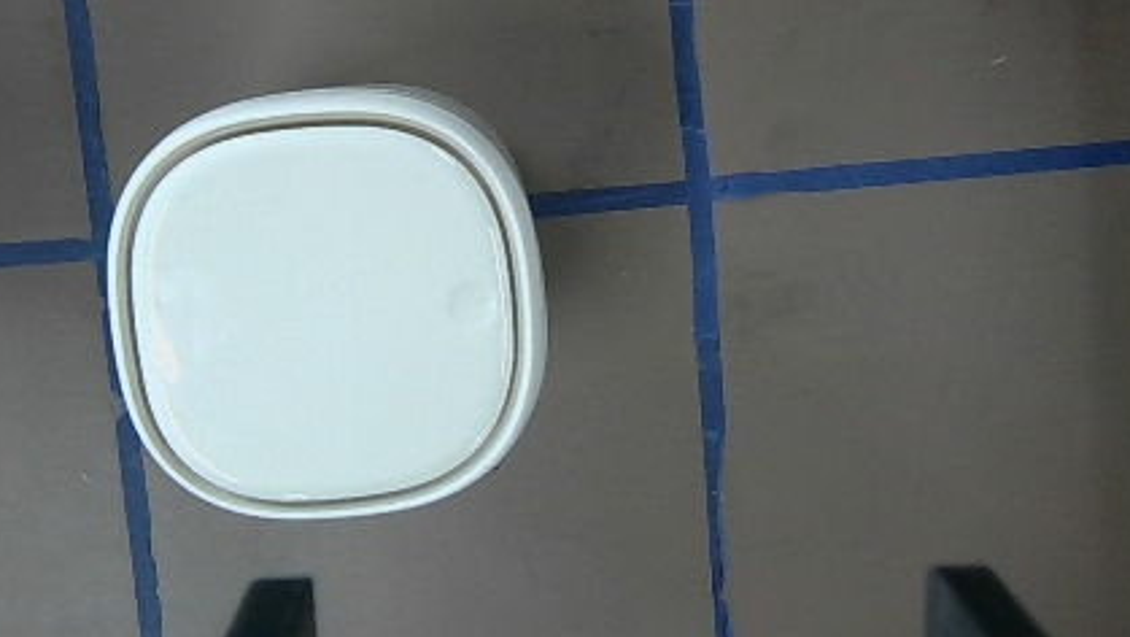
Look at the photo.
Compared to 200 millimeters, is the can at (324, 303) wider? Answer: No.
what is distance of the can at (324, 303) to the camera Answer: Roughly 0.388 meters.
